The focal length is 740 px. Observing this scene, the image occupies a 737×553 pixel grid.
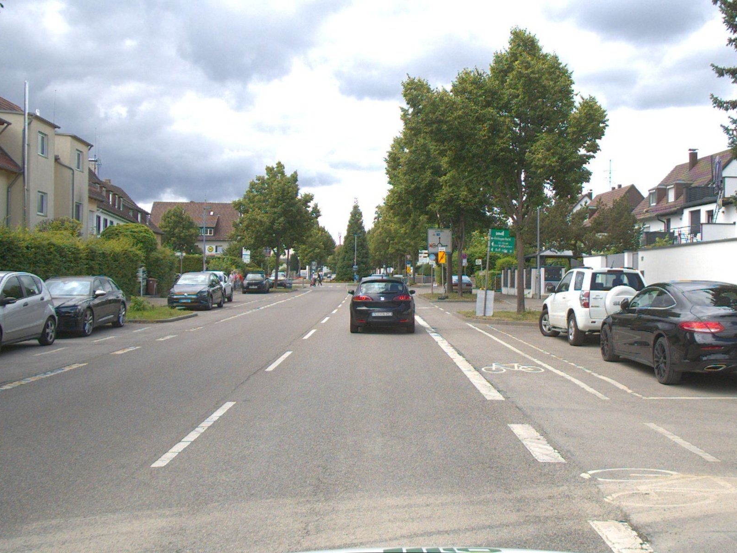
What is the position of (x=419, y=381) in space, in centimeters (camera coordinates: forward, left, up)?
(1075, -75, -145)

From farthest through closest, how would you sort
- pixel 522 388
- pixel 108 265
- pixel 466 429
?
1. pixel 108 265
2. pixel 522 388
3. pixel 466 429

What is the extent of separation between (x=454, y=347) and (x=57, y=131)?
99.7 ft

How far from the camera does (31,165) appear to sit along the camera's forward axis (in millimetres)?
35805

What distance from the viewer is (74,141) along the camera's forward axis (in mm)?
41390

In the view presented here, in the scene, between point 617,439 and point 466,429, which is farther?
point 466,429

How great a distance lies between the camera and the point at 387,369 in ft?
39.7

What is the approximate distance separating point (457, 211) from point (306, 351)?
29270 millimetres

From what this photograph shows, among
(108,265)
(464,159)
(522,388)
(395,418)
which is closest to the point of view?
(395,418)

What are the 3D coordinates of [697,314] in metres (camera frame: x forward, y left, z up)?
(9.30, -4.19, -0.47)

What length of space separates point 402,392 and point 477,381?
1451 mm

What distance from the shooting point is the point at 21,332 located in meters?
15.7

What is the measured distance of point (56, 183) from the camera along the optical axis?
4083 centimetres

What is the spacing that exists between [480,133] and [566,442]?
18.1 m

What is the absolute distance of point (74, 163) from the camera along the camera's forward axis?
4138 centimetres

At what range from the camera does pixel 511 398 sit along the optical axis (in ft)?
30.3

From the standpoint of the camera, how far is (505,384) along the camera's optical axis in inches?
409

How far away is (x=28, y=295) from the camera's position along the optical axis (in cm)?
1596

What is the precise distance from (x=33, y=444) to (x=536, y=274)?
3866cm

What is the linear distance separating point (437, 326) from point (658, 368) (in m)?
11.1

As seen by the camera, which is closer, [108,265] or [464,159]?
[464,159]

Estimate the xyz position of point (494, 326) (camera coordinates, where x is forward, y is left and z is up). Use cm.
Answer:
(2213, -378, -142)

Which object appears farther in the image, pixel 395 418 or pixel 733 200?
pixel 733 200
